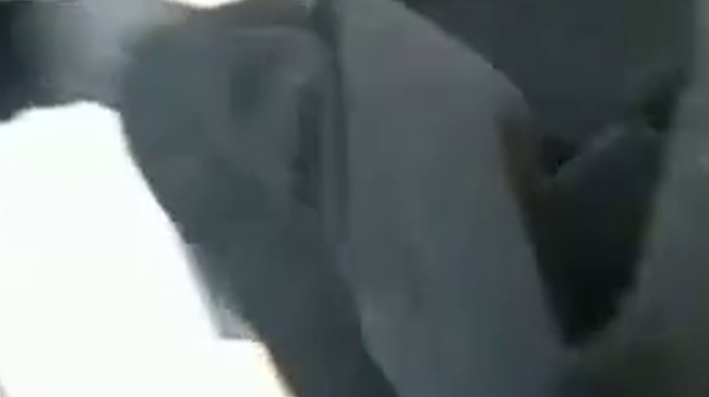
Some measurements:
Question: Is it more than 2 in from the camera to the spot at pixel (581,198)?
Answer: Yes.

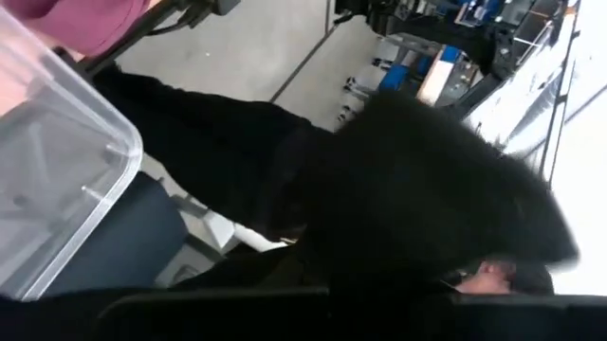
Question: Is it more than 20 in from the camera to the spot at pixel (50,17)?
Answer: No.

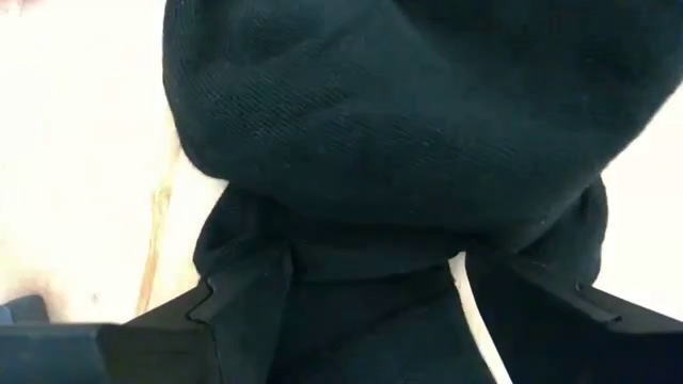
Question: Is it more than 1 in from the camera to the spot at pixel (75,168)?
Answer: Yes.

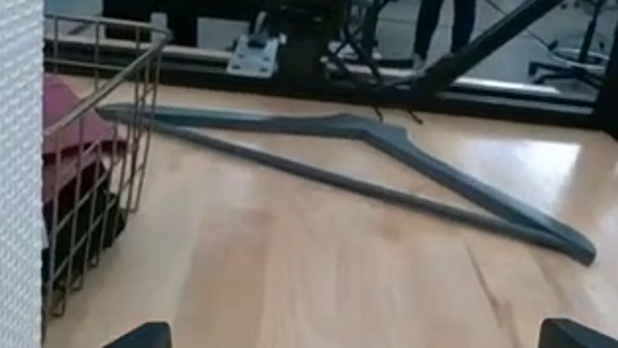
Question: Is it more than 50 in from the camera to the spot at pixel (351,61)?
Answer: No.

